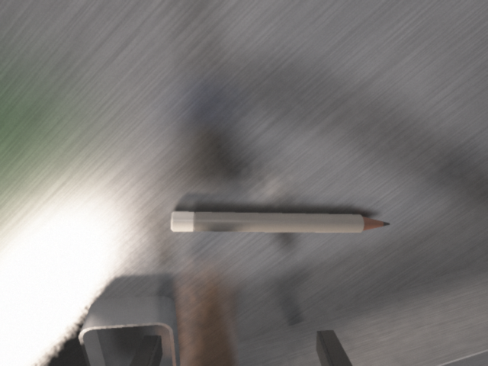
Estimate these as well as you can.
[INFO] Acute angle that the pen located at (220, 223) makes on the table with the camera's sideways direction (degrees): 5
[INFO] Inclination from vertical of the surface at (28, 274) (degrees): 90
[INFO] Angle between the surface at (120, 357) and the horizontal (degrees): 0
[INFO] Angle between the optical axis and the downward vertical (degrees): 29
